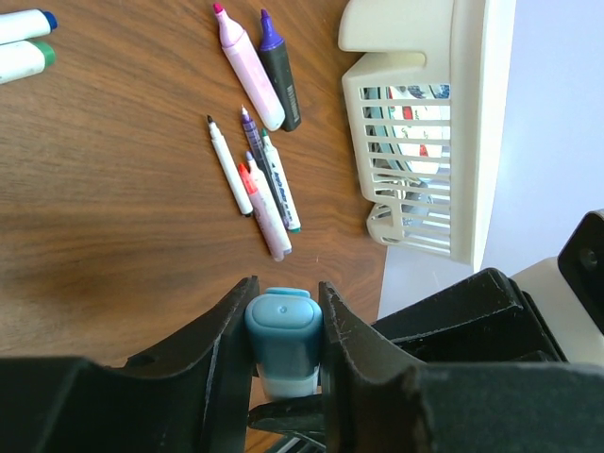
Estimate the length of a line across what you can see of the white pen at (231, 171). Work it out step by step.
Physical size ≈ 8.4 cm
Endpoints: (208, 116), (249, 215)
Apparent size = √((249 - 208)² + (215 - 116)²) = 107 px
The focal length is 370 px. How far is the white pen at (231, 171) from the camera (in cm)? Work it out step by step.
Depth = focal length · physical size / apparent size = 370 · 8.4 / 107 = 29.0 cm
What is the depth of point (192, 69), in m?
0.244
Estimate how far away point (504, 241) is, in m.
0.653
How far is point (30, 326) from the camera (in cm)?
17.8
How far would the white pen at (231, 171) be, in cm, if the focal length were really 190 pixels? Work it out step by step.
Depth = focal length · physical size / apparent size = 190 · 8.4 / 107 = 14.9 cm
